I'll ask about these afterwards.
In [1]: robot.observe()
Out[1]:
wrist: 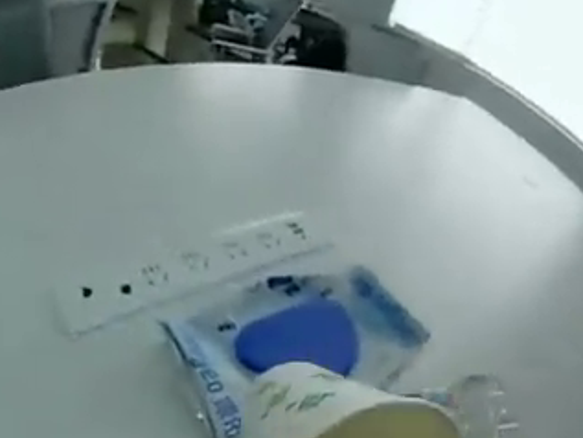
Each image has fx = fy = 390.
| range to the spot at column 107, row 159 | 0.455 metres |
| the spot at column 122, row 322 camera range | 0.279 metres |
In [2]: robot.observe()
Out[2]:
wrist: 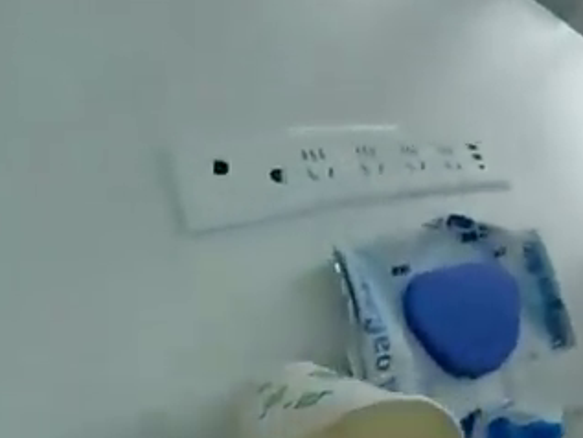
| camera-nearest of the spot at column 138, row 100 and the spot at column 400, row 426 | the spot at column 400, row 426 |
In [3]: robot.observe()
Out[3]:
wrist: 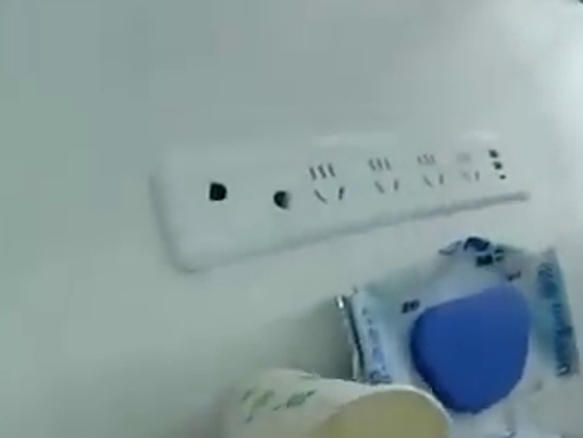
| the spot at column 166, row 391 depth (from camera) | 0.173 metres |
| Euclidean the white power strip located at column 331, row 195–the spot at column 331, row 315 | 0.070 metres |
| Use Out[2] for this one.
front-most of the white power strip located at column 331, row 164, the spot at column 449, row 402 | the spot at column 449, row 402 |
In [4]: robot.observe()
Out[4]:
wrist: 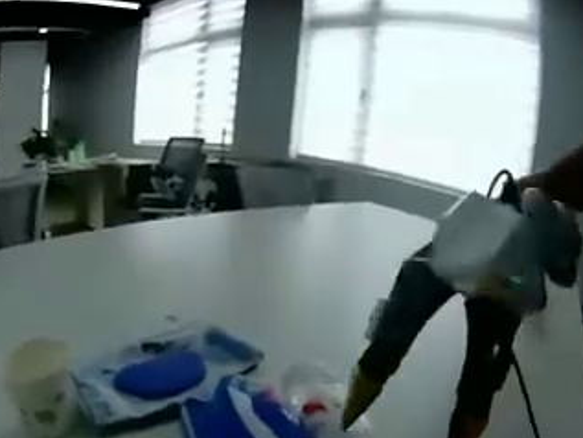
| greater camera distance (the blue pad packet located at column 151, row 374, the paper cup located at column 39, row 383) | the blue pad packet |
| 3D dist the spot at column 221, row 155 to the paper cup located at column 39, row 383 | 3.528 metres |
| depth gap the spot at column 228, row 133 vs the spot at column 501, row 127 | 1.569 metres |
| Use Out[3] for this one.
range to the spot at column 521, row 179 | 0.308 metres |
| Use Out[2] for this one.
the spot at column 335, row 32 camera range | 0.338 metres |
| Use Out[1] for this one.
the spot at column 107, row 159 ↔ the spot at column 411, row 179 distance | 0.444 metres |
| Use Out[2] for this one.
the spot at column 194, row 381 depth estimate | 0.183 metres |
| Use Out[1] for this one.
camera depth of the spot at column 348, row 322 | 0.318 metres |
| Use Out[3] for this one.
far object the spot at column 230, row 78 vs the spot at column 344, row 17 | the spot at column 344, row 17 |
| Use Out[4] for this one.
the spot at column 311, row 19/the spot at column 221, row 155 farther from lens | the spot at column 221, row 155 |
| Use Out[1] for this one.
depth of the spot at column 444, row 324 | 0.368 metres |
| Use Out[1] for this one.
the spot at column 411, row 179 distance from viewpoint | 0.606 metres |
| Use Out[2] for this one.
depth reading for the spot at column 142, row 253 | 0.203 metres |
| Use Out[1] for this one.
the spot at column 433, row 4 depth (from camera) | 2.237 metres |
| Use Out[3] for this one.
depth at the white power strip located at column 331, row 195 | 0.231 metres |
